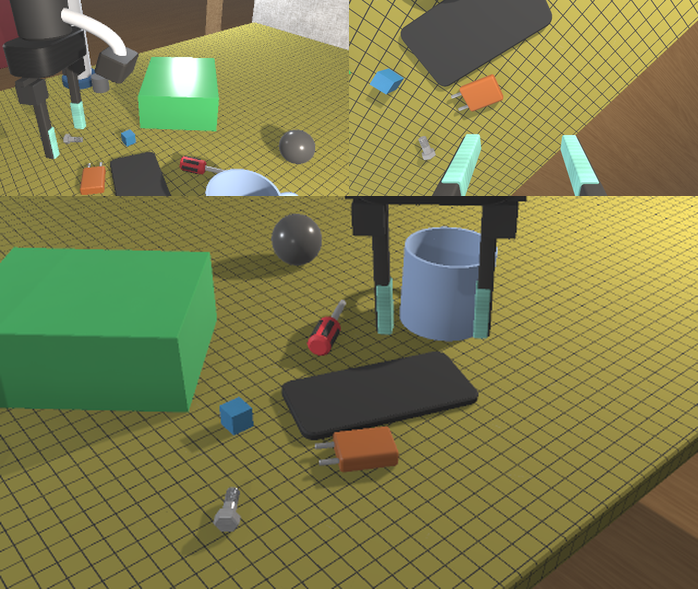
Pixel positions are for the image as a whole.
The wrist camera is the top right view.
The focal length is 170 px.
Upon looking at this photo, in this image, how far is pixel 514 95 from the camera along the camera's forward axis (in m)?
0.228

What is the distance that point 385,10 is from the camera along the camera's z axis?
0.181 meters

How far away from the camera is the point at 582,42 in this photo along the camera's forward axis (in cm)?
21.0

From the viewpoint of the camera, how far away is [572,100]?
0.238 meters

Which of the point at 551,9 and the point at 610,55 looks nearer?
the point at 551,9

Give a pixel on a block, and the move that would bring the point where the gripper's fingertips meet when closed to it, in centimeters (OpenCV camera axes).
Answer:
[386,81], offset (-15.3, -4.9, 7.5)

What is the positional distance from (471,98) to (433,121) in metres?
0.072

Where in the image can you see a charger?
[480,93]

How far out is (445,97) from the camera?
0.221 meters

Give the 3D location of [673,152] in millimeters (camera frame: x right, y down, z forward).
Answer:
(1146, 420, 1276)

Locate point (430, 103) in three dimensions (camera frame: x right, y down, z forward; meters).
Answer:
(-0.124, 0.008, 0.223)

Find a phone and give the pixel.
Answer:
(471, 34)

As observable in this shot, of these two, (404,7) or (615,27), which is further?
(615,27)

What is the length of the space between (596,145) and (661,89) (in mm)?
551

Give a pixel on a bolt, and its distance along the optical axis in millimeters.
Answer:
(426, 148), 233 millimeters

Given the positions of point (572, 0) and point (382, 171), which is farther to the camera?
point (382, 171)

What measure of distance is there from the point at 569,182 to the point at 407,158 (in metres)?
1.311

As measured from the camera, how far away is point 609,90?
0.237m

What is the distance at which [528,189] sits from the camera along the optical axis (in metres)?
1.290

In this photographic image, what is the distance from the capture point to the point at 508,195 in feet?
0.967

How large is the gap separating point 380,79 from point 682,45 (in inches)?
54.26
